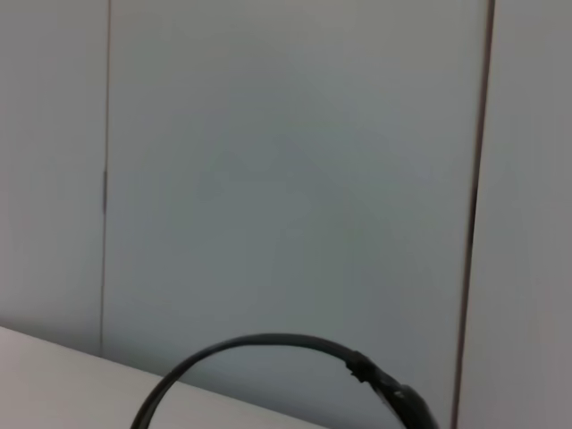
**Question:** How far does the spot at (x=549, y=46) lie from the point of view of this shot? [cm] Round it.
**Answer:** 37

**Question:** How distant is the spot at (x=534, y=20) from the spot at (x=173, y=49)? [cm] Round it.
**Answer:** 33

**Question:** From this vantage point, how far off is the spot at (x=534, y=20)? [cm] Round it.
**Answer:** 37

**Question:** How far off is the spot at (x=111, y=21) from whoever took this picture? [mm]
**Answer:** 571

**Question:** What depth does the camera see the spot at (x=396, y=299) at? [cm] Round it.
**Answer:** 44

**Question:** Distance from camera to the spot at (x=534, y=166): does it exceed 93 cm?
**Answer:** No.

